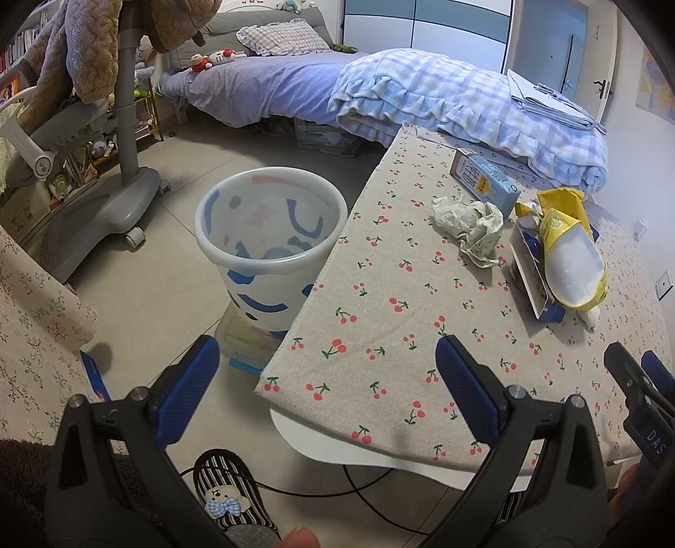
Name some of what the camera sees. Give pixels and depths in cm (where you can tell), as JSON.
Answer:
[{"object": "yellow bag", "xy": [570, 253]}, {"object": "white bin", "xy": [270, 245], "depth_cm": 45.5}]

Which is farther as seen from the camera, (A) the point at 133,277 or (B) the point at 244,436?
(A) the point at 133,277

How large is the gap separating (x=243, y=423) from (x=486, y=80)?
890mm

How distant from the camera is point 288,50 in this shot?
121.6 cm

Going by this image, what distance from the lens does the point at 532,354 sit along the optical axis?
0.177m

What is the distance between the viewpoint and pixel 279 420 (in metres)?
0.148

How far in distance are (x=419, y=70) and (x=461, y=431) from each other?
66.4 centimetres

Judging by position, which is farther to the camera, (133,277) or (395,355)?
(133,277)

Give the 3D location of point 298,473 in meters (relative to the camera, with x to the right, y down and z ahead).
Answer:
(-0.051, 0.364, 0.344)

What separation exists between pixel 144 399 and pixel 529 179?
25.49 inches

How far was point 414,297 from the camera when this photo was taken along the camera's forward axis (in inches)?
8.56

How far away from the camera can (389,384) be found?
0.546 feet

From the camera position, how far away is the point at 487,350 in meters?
0.183

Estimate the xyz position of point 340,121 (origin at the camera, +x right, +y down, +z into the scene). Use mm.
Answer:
(36, -390, 624)

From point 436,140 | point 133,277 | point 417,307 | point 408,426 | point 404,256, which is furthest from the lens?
point 133,277

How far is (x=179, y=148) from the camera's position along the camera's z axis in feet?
3.711

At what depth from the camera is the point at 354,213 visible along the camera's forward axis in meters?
0.286

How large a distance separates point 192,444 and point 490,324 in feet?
1.698
